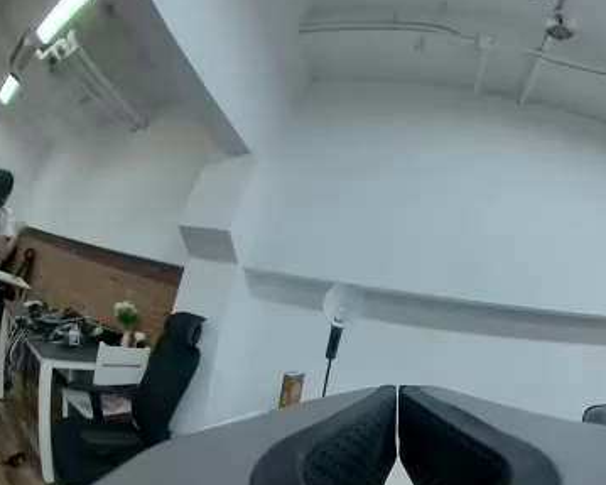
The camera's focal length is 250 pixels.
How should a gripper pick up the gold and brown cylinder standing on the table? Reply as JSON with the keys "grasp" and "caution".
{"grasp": "close the fingers around its sides near the middle", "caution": "squeeze gently and keep it upright in case it is open or full"}
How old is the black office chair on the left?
The photo doesn't show how old the chair is.
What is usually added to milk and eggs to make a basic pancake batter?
Flour
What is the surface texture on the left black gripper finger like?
Small repeating bumps or dimples
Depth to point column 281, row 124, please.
1.80 m.
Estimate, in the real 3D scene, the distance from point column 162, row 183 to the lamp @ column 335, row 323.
2.05 m.
